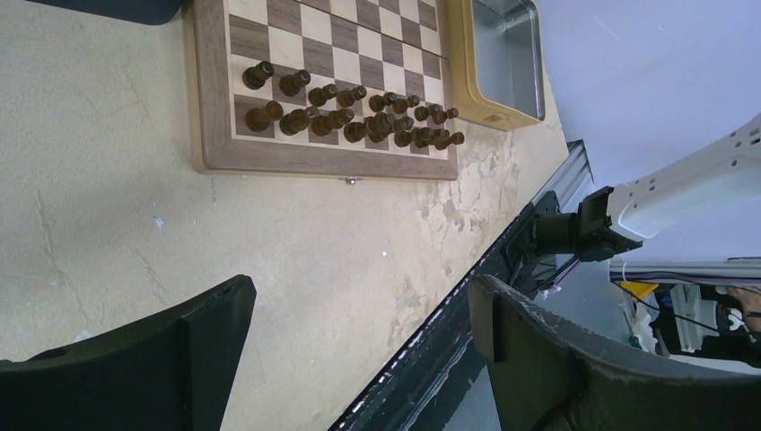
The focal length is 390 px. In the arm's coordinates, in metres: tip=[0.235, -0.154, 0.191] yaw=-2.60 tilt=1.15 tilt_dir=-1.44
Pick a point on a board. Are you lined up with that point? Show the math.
Board: at (363, 42)
Going straight down, the gripper lands at: (208, 282)
Offset right in the image ≈ 0.114 m
Offset up in the image ≈ 0.227 m
Image right, in the arm's axes = (cos(yaw), sin(yaw)) = (cos(-2.60), sin(-2.60)) = (-0.857, -0.516)
Image up, in the arm's axes = (-sin(yaw), cos(yaw)) = (0.516, -0.857)
Move = offset right × image right + offset up × image up = 0.114 × (-0.857, -0.516) + 0.227 × (0.516, -0.857) = (0.019, -0.253) m
Goal = tip + move = (0.235, -0.154) + (0.019, -0.253) = (0.254, -0.407) m
Distance to move = √(0.019² + (-0.253)²) = 0.254 m
Lined up (within 0.02 m)? 0.254 ≥ 0.02, so no
